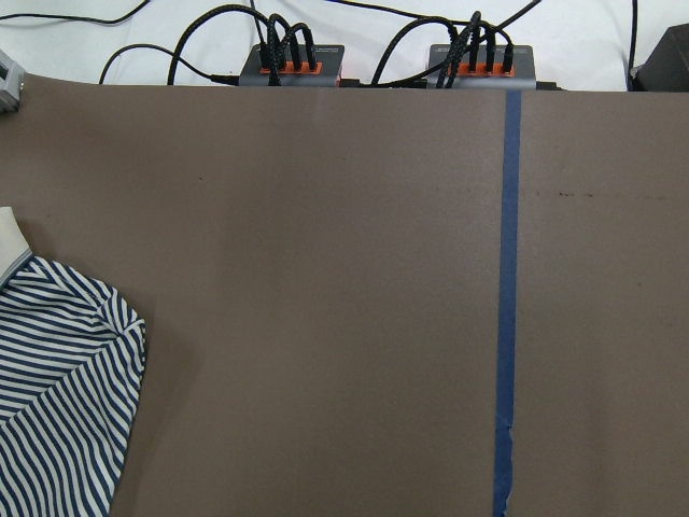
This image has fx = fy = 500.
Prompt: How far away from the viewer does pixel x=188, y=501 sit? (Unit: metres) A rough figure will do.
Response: 0.29 metres

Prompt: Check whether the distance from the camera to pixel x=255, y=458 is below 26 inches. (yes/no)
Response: Yes

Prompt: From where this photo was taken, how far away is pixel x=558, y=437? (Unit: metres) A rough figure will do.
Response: 0.28 metres

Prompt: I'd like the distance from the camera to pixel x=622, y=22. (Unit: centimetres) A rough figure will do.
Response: 47 centimetres

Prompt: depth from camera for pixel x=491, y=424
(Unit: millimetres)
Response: 285 millimetres

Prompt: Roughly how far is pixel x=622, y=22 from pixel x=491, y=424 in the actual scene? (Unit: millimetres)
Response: 415 millimetres

